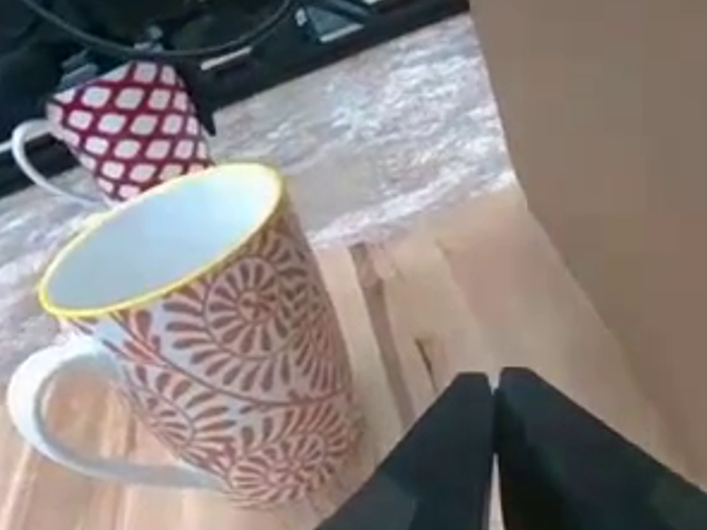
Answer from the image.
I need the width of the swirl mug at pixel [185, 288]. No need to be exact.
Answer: The swirl mug at pixel [185, 288]: about 10 centimeters.
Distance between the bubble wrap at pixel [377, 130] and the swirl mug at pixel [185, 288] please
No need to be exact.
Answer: Around 34 centimeters, point to point.
